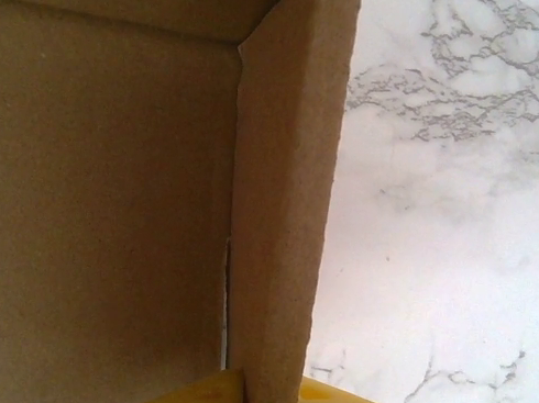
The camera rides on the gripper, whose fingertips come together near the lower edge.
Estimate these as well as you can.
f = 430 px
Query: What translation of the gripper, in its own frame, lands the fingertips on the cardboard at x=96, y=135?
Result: left 38 millimetres, up 50 millimetres, forward 27 millimetres
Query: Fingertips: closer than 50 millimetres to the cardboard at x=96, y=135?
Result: no
